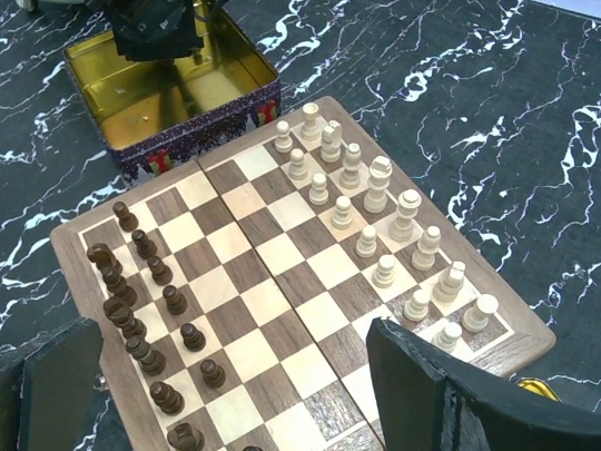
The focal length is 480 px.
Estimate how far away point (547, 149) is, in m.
0.43
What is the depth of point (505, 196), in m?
0.41
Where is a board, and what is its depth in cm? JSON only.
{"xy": [273, 275], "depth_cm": 37.0}
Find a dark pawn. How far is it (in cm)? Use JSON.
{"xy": [167, 398], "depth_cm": 30.4}
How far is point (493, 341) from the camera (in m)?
0.33
